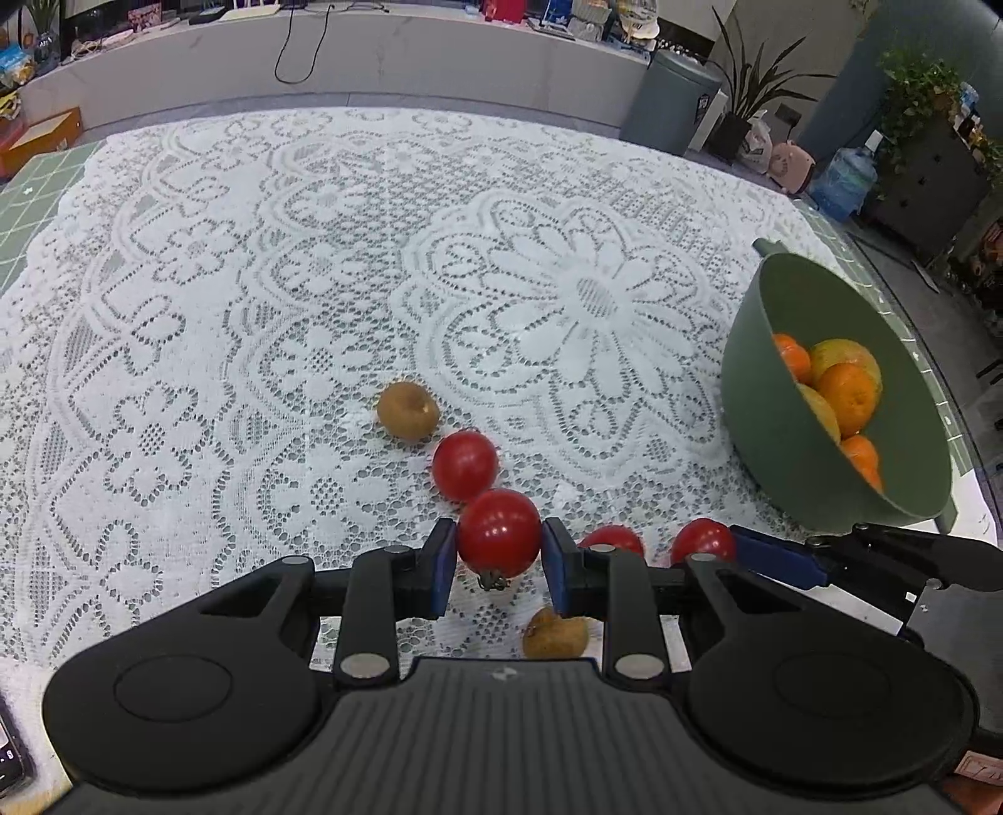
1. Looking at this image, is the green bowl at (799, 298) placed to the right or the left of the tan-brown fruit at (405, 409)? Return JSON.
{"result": "right"}
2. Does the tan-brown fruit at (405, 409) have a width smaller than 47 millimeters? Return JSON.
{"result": true}
